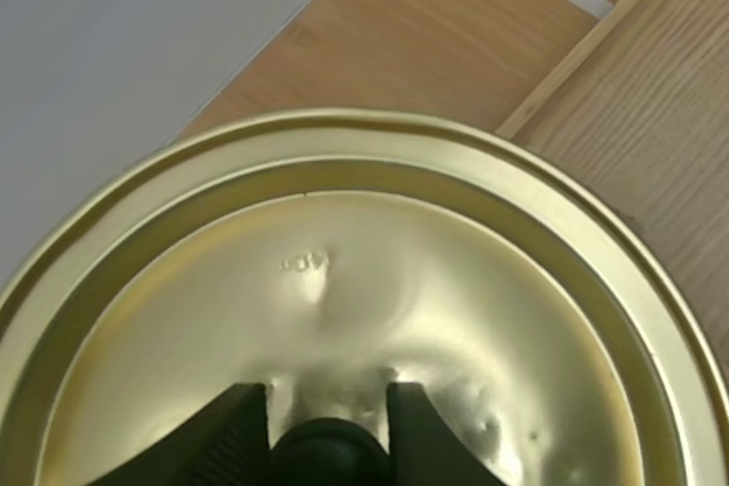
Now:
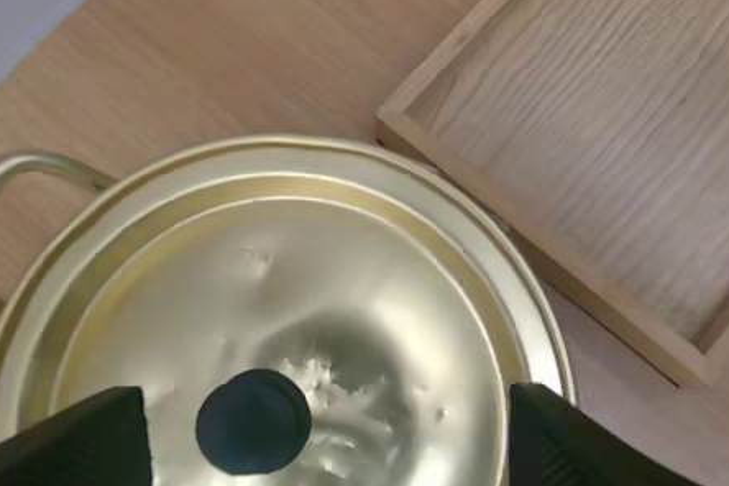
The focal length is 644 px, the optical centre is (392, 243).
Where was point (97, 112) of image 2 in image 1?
hidden
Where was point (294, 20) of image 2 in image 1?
[391, 98]
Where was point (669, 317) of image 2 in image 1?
[718, 347]
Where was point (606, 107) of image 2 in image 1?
[659, 164]
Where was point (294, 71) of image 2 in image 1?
hidden
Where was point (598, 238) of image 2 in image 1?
hidden
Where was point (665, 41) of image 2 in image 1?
[712, 105]
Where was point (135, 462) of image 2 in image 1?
on the gripper
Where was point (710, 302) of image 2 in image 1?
out of view
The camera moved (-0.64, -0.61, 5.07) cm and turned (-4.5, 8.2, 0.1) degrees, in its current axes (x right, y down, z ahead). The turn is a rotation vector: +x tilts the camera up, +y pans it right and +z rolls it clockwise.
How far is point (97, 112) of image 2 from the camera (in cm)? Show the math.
In image 1: hidden, so can't triangulate
Depth ≈ 27.9 cm
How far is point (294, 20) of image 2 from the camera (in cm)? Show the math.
In image 1: (391, 98)
Lens distortion: small
Corrected for the turn = (391, 98) rotated by (4.5, -8.2, -0.1) degrees = (297, 42)
Disparity in y = 42 − 20 = 22 px
Pixels from centre = 42 − 243 = -201 px
Depth = (focal length × move down − pixels from centre × move ahead) / disparity = (644 × (-0.61) − (-201) × 5.07) / 22 = (-392.84 − (-1019.07)) / 22 = 626.23 / 22 = 28.5 cm
